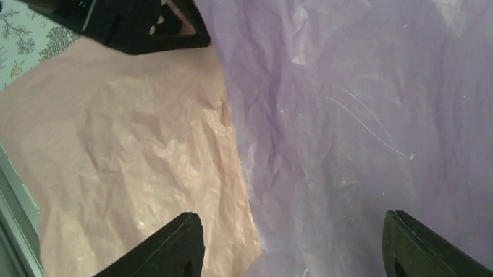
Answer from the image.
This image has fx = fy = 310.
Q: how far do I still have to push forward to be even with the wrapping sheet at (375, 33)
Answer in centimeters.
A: Approximately 19.2 cm.
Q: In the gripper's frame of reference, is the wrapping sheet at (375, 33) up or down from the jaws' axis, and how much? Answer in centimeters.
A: 2.4 cm up.
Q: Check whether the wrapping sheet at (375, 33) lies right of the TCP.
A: Yes.
